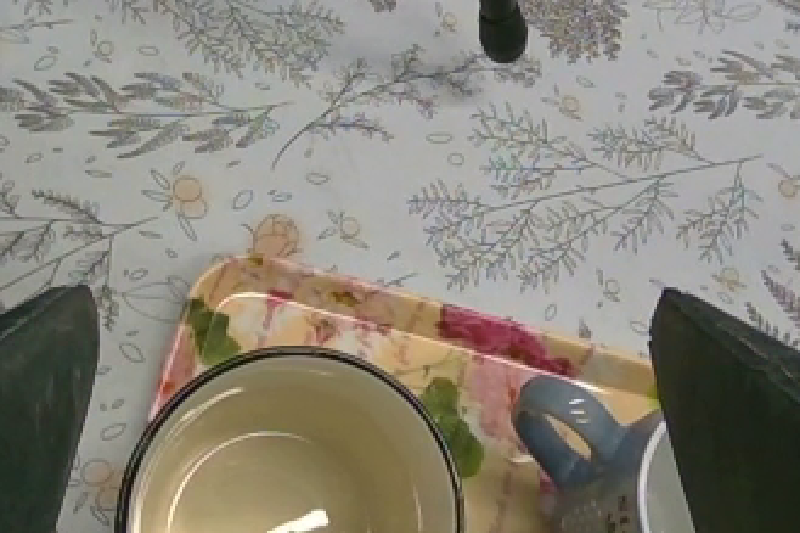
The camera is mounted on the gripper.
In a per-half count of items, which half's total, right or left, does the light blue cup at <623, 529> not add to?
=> Left.
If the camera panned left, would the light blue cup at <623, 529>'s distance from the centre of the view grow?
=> Yes.
